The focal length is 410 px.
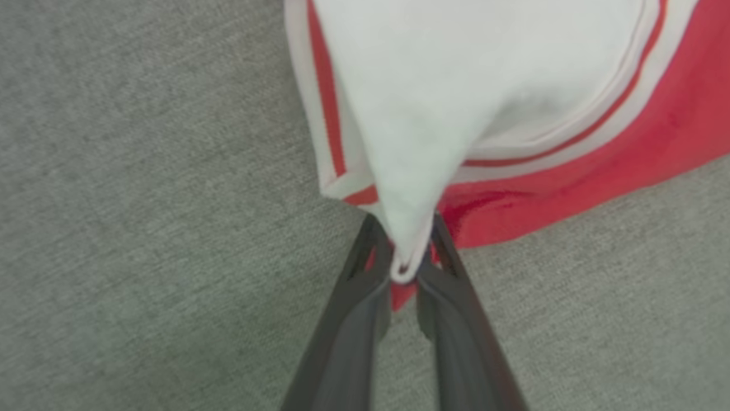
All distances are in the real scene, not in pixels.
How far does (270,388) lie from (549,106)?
104 mm

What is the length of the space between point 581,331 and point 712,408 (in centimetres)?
6.2

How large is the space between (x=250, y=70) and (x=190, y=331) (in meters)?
0.068

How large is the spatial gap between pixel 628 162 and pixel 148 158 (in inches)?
4.91

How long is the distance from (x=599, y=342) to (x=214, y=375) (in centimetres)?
10.9

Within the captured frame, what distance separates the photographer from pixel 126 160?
3.92 inches

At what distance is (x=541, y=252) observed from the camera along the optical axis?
0.361 ft

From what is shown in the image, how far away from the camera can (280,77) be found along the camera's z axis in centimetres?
9.9

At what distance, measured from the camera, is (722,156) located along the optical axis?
0.359 ft

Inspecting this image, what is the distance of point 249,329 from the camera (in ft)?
0.352

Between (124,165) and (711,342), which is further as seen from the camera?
(711,342)

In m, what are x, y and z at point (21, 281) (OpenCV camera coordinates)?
(-0.085, 0.019, 0.102)

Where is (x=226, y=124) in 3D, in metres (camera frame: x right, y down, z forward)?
(-0.034, -0.020, 0.099)

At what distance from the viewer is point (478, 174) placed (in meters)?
0.103

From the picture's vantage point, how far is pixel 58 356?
0.347 feet

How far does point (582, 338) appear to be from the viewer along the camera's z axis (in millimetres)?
116

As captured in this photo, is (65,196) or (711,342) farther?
(711,342)

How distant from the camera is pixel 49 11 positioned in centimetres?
9.4

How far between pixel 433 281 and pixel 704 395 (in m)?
0.117

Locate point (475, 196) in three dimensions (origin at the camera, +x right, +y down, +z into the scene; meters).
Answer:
(0.029, -0.002, 0.105)
